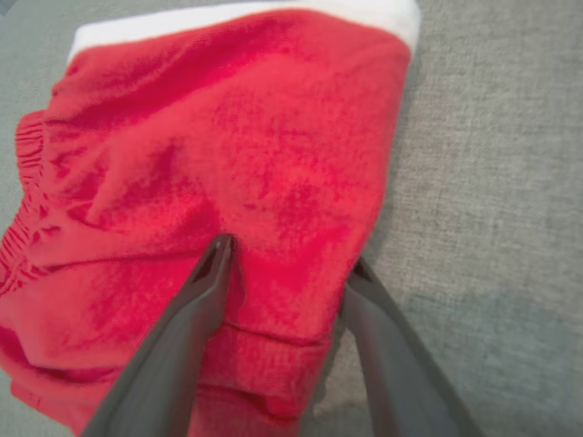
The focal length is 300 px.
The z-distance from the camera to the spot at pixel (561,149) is 0.08 meters.
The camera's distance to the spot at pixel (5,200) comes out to 0.19 meters.
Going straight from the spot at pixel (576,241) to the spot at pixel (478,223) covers 0.02 meters.
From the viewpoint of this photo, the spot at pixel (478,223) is 0.09 meters away.
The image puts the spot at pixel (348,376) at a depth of 0.09 meters.
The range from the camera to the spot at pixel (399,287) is 0.09 meters.
